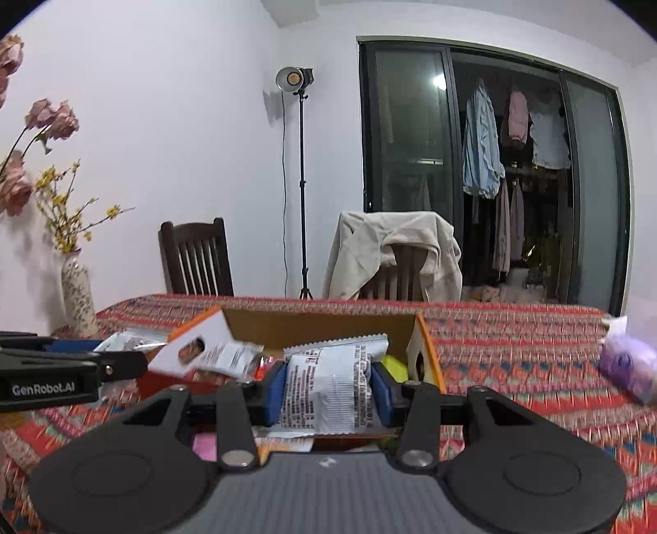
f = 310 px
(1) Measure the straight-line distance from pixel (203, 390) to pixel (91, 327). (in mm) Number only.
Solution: 479
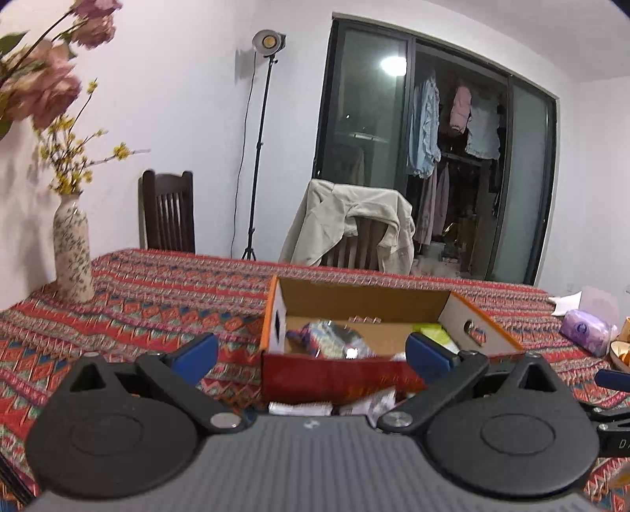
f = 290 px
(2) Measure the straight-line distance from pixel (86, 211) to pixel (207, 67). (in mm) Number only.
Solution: 985
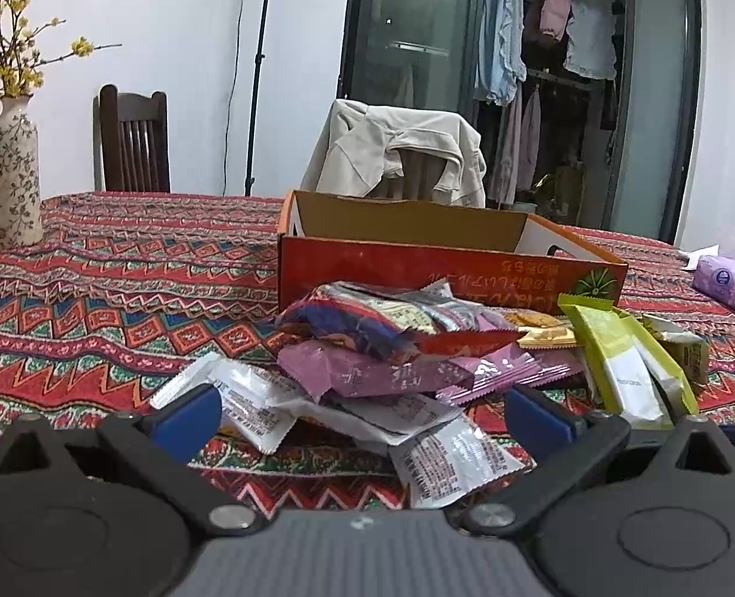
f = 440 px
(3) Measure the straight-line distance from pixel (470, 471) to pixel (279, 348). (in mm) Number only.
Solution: 171
